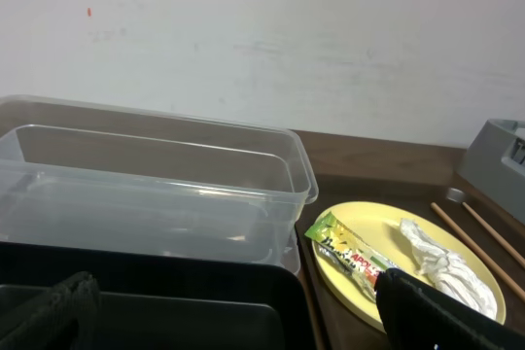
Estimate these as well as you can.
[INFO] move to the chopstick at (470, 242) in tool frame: Right by 28.8 cm, then down by 17.2 cm, then forward by 24.0 cm.
